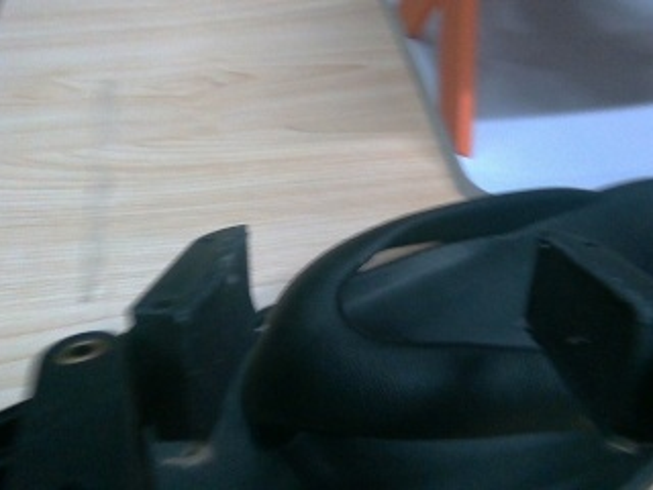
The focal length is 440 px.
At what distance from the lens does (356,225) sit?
212 mm

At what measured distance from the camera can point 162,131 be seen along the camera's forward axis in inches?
9.74

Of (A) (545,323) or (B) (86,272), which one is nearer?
(A) (545,323)

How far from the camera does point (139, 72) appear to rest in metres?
0.276

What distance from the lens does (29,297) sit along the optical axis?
19.1 cm

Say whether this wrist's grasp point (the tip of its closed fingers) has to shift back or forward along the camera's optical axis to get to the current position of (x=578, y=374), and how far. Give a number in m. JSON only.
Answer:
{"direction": "back", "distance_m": 0.032}

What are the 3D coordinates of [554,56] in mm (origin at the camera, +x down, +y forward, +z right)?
(-123, 277, 148)

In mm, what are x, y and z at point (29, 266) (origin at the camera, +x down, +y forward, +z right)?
(9, 199, -130)

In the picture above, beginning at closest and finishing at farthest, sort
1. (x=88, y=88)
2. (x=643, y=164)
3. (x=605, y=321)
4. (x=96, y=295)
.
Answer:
1. (x=605, y=321)
2. (x=96, y=295)
3. (x=643, y=164)
4. (x=88, y=88)

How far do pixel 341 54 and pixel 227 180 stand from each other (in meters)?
0.127

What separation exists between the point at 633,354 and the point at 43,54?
344 millimetres

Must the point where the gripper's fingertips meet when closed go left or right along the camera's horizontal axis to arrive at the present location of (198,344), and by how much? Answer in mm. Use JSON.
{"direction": "left", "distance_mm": 37}

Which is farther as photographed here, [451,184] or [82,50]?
[82,50]

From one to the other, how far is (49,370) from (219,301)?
27mm

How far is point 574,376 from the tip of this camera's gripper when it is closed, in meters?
0.047

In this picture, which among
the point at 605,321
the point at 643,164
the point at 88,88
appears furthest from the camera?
the point at 88,88

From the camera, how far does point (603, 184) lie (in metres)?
0.218

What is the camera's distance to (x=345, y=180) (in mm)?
228

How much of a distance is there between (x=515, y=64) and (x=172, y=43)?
222mm

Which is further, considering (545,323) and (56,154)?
(56,154)

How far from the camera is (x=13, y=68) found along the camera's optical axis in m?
0.277

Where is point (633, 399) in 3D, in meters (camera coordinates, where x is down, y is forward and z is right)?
(0.025, 0.068, 0.049)

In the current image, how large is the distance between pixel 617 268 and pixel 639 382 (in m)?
0.022

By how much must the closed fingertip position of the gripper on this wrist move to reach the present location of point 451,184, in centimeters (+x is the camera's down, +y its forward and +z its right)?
(-3.8, 11.6, 4.9)

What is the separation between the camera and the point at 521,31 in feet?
0.961

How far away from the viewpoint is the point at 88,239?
0.207m

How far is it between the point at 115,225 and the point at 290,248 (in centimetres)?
8.4
